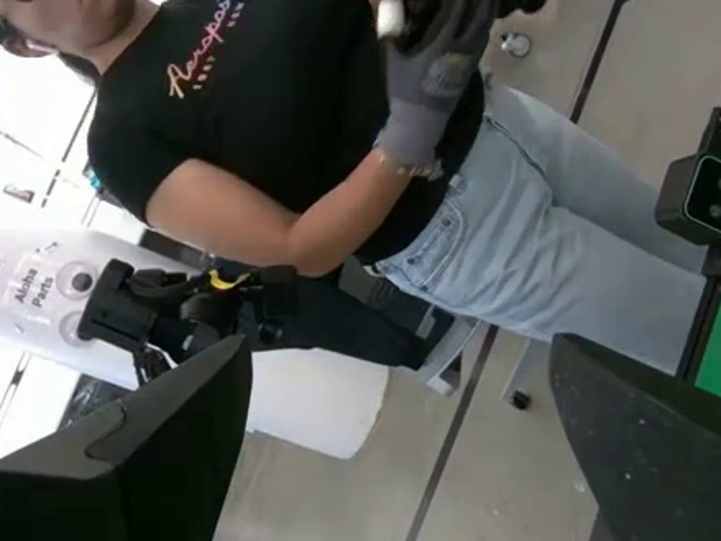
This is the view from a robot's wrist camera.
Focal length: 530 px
the depth at the point at (618, 74)? (Unit: metres) Answer: 1.84 meters
What's the range from the camera to the point at (417, 457)? (Unit: metres) Answer: 1.84 meters
Q: distance between the point at (404, 408) and the point at (542, 485)? (Unit: metres) Answer: 0.80 meters
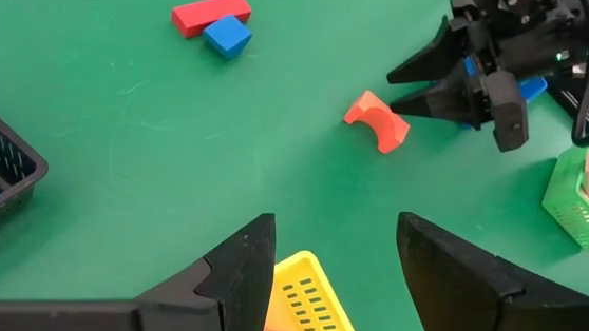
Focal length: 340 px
the depth at the point at (79, 289)? (Unit: metres) Answer: 0.22 meters
What's the range from the camera to the point at (149, 92)? (Unit: metres) Answer: 0.29 meters
Q: distance between the point at (221, 278) and the point at (149, 92)? (Unit: metres) Answer: 0.26 meters
